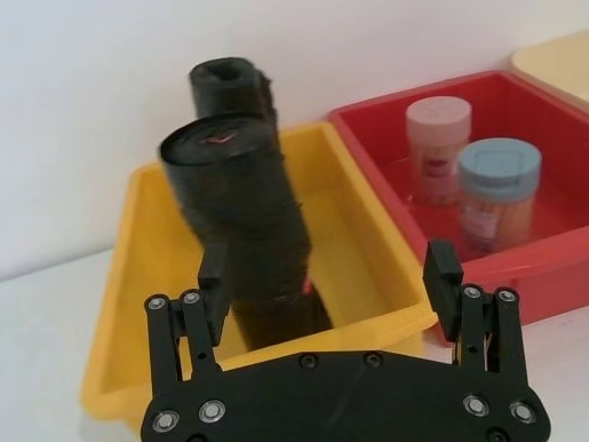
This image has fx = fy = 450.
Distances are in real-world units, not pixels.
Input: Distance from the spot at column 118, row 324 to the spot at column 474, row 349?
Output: ~20.7 centimetres
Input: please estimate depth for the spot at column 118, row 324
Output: ~26.5 centimetres
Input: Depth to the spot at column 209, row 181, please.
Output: ~18.2 centimetres
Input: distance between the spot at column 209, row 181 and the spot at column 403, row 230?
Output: ~13.6 centimetres
